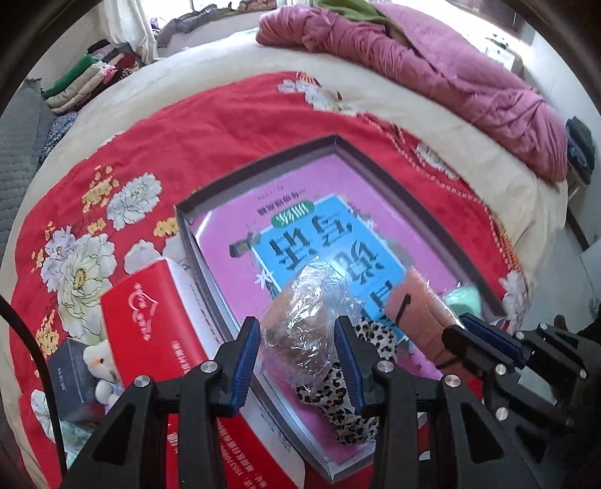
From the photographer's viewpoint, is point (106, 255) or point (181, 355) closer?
point (181, 355)

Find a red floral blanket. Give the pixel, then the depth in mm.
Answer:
(188, 124), 351 mm

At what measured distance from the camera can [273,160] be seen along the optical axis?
259 mm

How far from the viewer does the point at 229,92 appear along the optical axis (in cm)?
38.7

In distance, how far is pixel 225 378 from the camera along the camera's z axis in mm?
75

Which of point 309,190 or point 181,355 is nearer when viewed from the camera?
point 181,355

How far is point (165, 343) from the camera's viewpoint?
0.380 ft

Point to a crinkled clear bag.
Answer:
(312, 301)

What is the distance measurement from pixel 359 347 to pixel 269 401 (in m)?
0.103

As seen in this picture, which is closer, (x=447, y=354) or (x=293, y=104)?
(x=447, y=354)

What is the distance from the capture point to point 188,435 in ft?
0.148

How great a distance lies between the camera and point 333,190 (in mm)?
262

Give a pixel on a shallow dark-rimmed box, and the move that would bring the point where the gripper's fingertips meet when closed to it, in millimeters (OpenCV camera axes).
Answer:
[263, 166], offset (-41, -151, 127)

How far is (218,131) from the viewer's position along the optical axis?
1.106 feet

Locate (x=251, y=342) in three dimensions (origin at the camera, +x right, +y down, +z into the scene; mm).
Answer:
(-22, 37, 102)

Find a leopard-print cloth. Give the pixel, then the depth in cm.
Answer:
[338, 399], 14.0 cm

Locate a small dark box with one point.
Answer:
[71, 369]

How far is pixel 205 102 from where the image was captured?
376 mm

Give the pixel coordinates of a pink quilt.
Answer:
(451, 75)

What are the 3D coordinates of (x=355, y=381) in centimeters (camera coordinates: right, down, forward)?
(2.1, 4.4, 7.5)

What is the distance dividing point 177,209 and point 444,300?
280 millimetres

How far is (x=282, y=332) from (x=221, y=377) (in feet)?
0.157
